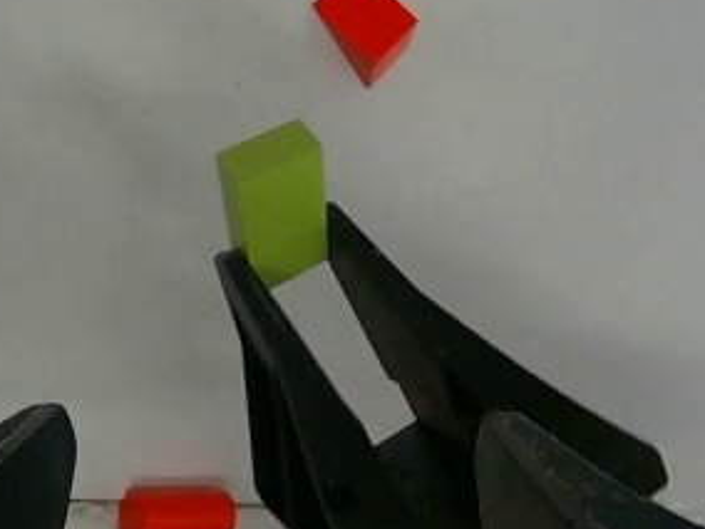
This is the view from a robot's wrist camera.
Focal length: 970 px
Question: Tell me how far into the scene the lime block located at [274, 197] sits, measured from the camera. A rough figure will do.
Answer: 0.25 metres

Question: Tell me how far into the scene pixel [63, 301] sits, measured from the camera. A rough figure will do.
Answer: 0.37 metres

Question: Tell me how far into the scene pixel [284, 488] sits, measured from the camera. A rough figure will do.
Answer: 0.28 metres

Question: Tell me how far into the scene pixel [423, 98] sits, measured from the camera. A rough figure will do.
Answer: 0.43 metres

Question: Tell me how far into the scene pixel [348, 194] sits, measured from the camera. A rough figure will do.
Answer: 0.43 metres

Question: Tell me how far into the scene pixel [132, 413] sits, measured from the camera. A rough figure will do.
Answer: 0.42 metres

